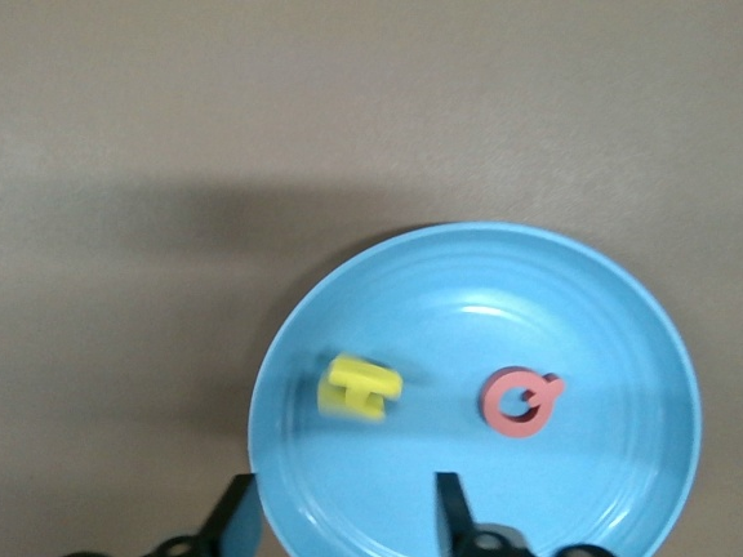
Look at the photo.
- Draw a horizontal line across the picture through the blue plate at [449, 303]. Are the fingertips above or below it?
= below
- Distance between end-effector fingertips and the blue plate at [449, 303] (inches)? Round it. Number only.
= 4
